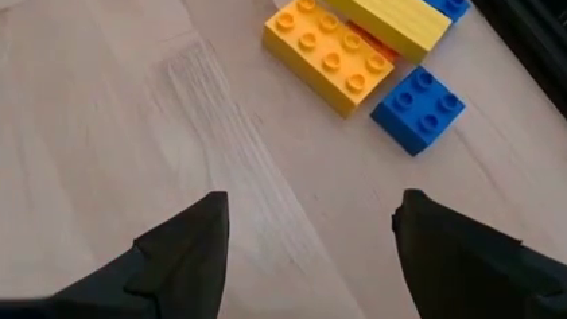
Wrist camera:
Scanning the photo from the right edge inward, does the yellow brick located at 317,45 show up earlier than the blue block located at 419,109? -> No
If only the gripper can be moved, which way, left or right, should it go in the camera image to line up with the blue block located at 419,109? -> Right
